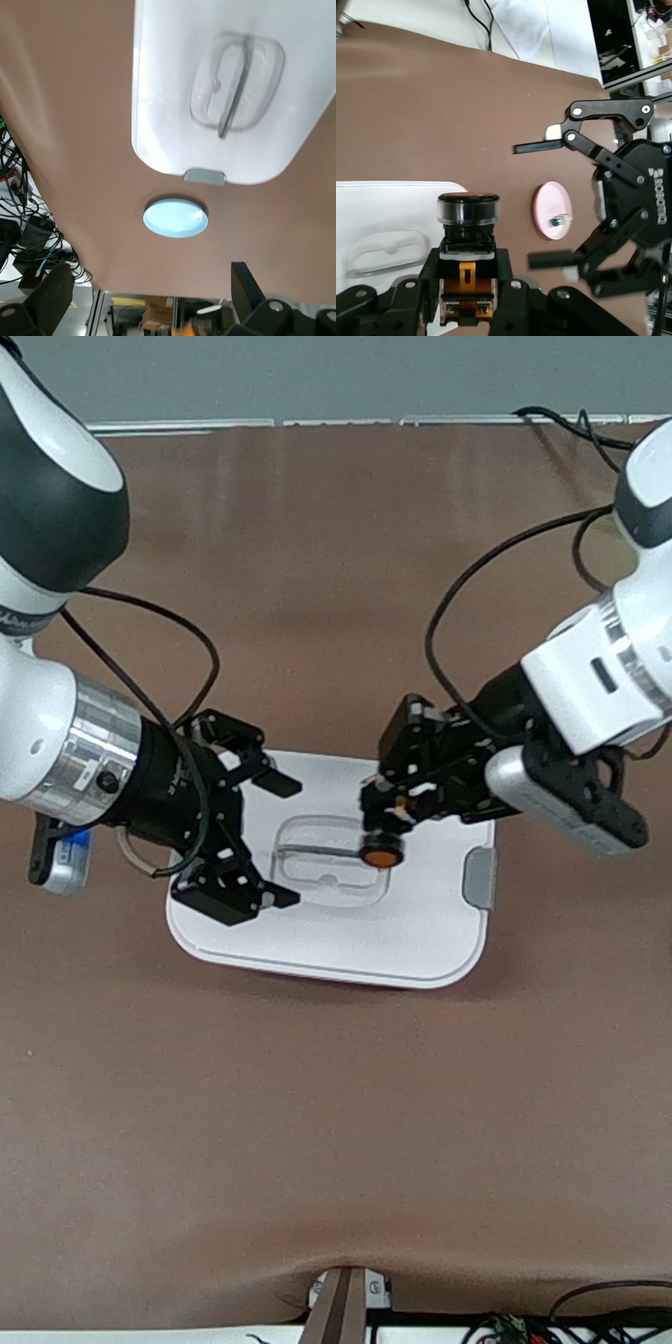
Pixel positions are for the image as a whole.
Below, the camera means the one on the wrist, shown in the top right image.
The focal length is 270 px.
Going straight from pixel (x=366, y=262) to the switch at (x=468, y=230) covers 27.6 centimeters.
For the switch at (x=468, y=230) versus pixel (x=423, y=245), the deeper object is pixel (x=423, y=245).
From the viewpoint of this photo, pixel (x=634, y=268) is 21.8 centimeters away.
The estimated distance from pixel (x=634, y=268) to pixel (x=582, y=49) is 121.5 centimeters.
The estimated depth of pixel (x=404, y=137) from the camera is 57.1 centimeters.
When pixel (x=421, y=205) and pixel (x=582, y=49) are compared by camera distance, the farther is pixel (x=582, y=49).
